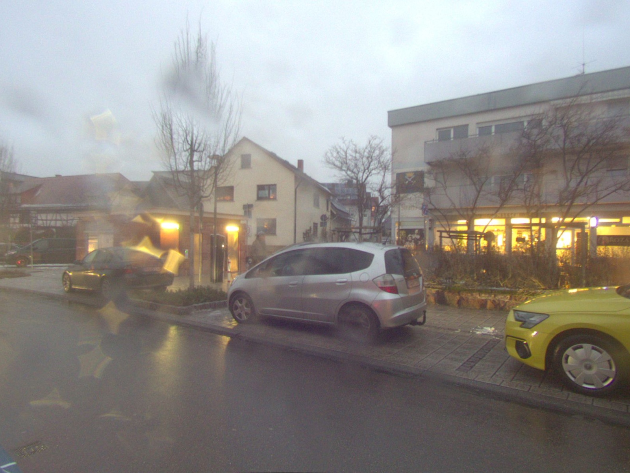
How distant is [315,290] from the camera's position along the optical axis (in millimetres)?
6387

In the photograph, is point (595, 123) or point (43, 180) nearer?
point (595, 123)

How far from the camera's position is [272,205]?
101 ft

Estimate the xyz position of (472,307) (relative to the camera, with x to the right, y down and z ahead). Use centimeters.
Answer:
(347, 152, 896)

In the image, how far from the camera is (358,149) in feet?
38.5

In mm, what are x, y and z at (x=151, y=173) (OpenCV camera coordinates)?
(-22931, -8548, 53544)

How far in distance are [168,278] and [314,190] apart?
26.2 meters

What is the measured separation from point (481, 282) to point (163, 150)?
8.50 m

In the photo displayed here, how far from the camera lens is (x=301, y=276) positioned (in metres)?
6.62

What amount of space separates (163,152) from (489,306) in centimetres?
851

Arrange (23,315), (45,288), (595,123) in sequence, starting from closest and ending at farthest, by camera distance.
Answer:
(23,315) < (595,123) < (45,288)

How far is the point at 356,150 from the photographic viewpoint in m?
12.0

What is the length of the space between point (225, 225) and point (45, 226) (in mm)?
40769

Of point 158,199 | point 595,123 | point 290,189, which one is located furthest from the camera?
point 158,199

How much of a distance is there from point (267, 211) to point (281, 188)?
6.99ft

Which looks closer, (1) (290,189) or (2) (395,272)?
(2) (395,272)

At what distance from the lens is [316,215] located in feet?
122

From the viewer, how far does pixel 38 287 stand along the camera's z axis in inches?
549

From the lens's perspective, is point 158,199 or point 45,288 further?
point 158,199

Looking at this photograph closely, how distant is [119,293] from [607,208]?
874 inches

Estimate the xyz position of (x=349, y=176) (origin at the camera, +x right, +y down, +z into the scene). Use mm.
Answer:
(1017, -1767, 11961)

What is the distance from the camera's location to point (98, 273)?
10.7 m

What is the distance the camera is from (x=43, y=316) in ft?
26.5
